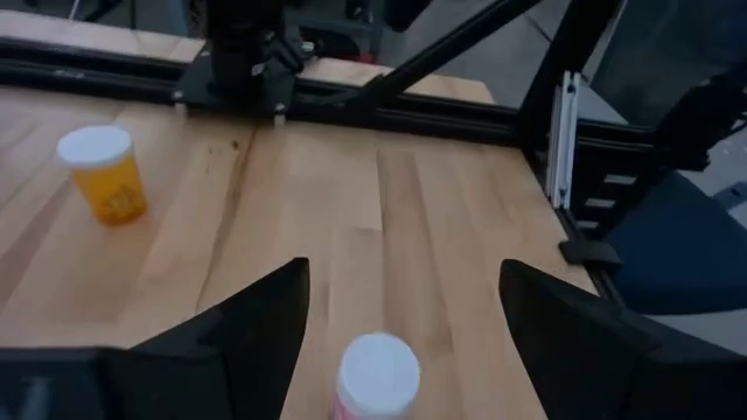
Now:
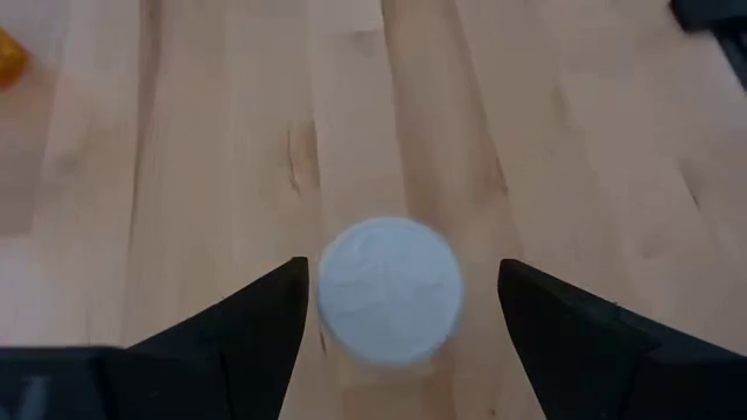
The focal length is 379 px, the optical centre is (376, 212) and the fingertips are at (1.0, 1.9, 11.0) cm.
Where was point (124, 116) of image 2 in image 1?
[202, 253]
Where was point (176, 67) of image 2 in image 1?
[244, 230]
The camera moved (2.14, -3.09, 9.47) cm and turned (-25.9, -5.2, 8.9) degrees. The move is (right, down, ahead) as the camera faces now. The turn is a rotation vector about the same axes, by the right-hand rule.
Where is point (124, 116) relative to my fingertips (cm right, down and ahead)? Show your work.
Match in image 1: (202, 253)
Lens distortion: small
Without the rotation = (202, 253) rotated by (25.9, 5.2, -8.9) degrees = (231, 103)
Shift in x = 231 - 124 = 107 px
Pixels from centre = 231 - 376 = -145 px
Depth = (focal length × move right - pixels from centre × move ahead) / shift = (379 × 2.14 - (-145) × 9.47) / 107 = (811.06 - (-1373.15)) / 107 = 2184.21 / 107 = 20.4 cm
Right of the camera ≈ -13.7 cm
Down from the camera ≈ -5.3 cm
From the fingertips = (right, down, depth) - fingertips = (-13.7, -5.3, 20.4) - (1.0, 1.9, 11.0) = (-14.7, -7.2, 9.4) cm
Would the fingertips close on that exact spot? no
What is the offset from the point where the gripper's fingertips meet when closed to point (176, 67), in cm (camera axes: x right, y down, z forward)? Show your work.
Match in image 1: (244, 230)
Lens distortion: small
Without the rotation = (244, 230) rotated by (25.9, 5.2, -8.9) degrees = (265, 72)
Shift in x = 265 - 176 = 89 px
Pixels from centre = 265 - 376 = -111 px
Depth = (focal length × move right - pixels from centre × move ahead) / shift = (379 × 2.14 - (-111) × 9.47) / 89 = (811.06 - (-1051.17)) / 89 = 1862.23 / 89 = 20.9 cm
Right of the camera = (x - centre x) × depth / focal length = (176 - 376) × 20.9 / 379 = -11.0 cm
Down from the camera = (y - centre y) × depth / focal length = (67 - 212) × 20.9 / 379 = -8.0 cm
From the fingertips = (right, down, depth) - fingertips = (-11.0, -8.0, 20.9) - (1.0, 1.9, 11.0) = (-12.0, -9.9, 9.9) cm
Would the fingertips close on that exact spot? no
